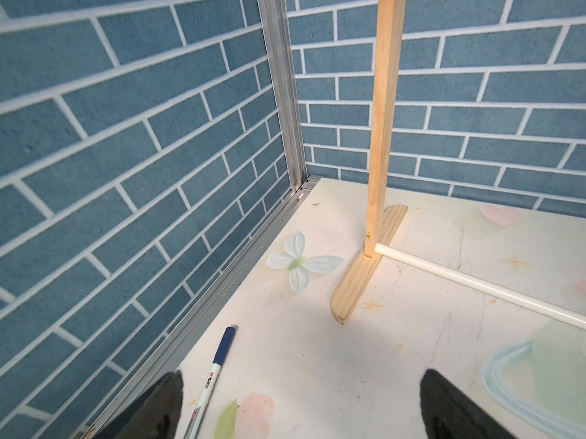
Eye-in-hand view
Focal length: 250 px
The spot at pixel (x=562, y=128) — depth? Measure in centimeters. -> 32.4 centimeters
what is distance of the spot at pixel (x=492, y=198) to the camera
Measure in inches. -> 16.3 inches
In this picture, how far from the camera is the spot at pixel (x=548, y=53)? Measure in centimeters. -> 29.3 centimeters
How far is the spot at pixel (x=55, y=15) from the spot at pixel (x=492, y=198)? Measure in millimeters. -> 582 millimeters
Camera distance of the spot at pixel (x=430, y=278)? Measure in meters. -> 0.316 meters
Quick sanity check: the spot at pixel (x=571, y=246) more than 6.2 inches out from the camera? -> yep
